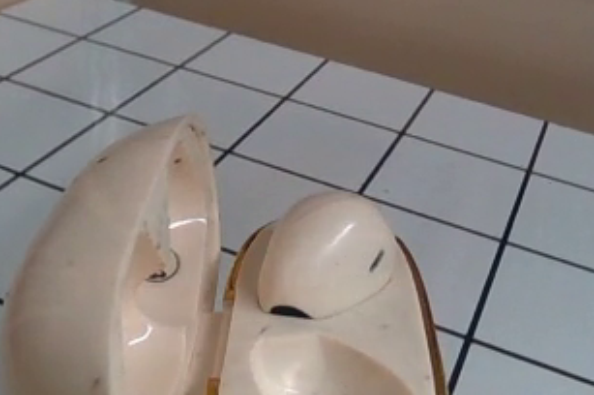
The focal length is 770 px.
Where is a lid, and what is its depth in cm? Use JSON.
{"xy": [107, 314], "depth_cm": 6.0}
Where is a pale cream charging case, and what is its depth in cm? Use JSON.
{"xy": [318, 390], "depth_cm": 7.8}
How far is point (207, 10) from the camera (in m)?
0.797
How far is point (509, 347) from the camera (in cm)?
41.3
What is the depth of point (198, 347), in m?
0.085
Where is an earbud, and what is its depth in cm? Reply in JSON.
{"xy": [331, 254], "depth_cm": 8.5}
